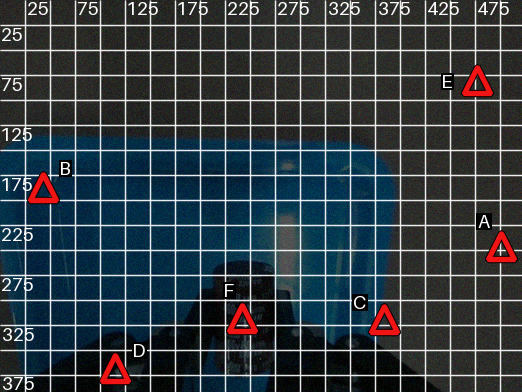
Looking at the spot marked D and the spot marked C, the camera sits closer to the spot marked D.
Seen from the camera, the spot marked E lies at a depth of 222 millimetres.
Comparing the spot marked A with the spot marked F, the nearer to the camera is the spot marked F.
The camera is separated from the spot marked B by 218 millimetres.
